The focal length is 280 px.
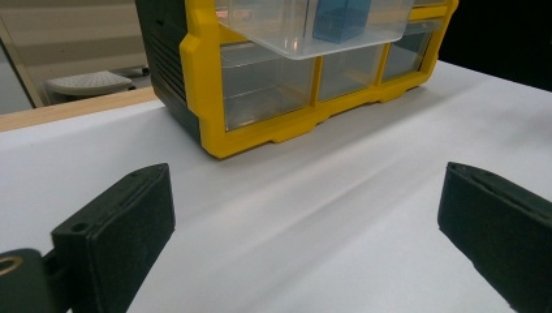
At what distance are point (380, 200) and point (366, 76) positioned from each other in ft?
0.631

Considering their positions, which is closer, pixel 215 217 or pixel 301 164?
pixel 215 217

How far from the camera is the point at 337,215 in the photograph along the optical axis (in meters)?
0.223

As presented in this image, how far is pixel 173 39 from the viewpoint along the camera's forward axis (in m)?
0.235

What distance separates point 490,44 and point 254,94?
875mm

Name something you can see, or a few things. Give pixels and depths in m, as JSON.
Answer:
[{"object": "open drawer", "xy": [313, 31], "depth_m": 0.184}]

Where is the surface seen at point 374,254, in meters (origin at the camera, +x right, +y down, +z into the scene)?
(0.068, 0.068, 0.195)

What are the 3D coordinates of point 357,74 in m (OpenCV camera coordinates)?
(0.102, -0.103, 0.355)

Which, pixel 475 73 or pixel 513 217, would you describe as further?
pixel 475 73

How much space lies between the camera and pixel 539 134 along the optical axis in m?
0.347

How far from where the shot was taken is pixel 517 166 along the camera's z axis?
0.290 m

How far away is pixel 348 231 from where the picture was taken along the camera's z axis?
210 mm

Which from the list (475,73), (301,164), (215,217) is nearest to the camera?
(215,217)

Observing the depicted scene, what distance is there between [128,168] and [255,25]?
0.557 feet

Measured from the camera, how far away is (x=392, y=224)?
21.8 cm

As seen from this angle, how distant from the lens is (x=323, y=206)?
0.230 m

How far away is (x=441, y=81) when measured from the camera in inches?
19.09

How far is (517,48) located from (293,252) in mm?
931
